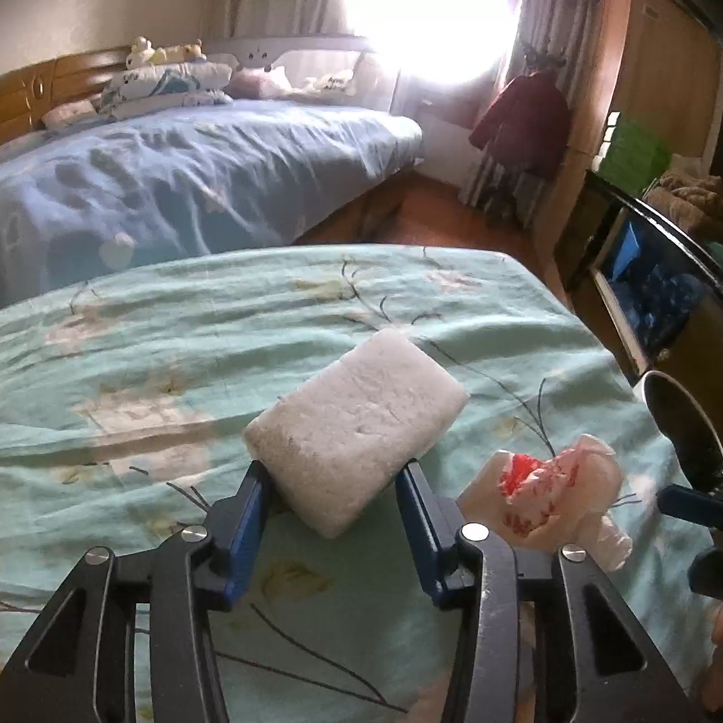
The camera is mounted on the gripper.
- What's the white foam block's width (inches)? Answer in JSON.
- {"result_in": 1.8}
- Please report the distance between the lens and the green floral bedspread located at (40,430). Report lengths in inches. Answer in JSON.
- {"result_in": 4.3}
